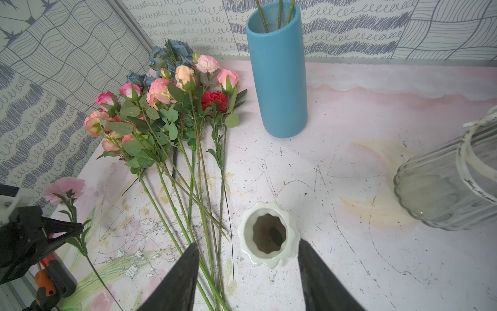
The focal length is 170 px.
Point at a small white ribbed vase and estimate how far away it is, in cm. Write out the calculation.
Pixel: (268, 260)
Opposite edges: (246, 253), (291, 216)
Span in pixels = √((291 − 246)² + (253 − 216)²) = 58 px
Actual span ≈ 5.0 cm
Depth = focal length × actual span / span in pixels = 170 × 5.0 / 58 = 14.7 cm
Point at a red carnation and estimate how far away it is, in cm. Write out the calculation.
Pixel: (214, 99)
Opposite edges: (200, 100), (227, 102)
Span in pixels = √((227 − 200)² + (102 − 100)²) = 27 px
Actual span ≈ 6.5 cm
Depth = focal length × actual span / span in pixels = 170 × 6.5 / 27 = 40.9 cm
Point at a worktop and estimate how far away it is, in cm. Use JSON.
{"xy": [349, 175], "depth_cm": 32.2}
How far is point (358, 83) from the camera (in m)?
0.40
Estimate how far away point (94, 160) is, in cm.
54.0
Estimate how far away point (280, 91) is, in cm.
27.5
